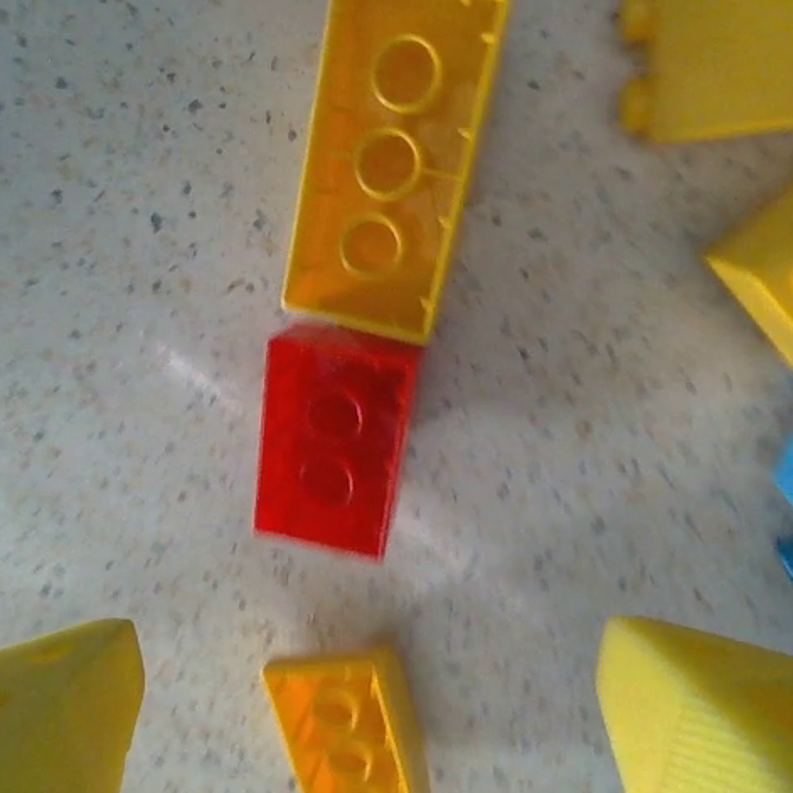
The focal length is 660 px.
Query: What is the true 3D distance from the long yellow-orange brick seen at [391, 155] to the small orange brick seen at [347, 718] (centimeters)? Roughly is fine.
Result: About 14 cm.
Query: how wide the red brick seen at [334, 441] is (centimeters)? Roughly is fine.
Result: About 3 cm.
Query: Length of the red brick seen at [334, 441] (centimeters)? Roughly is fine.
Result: About 5 cm.
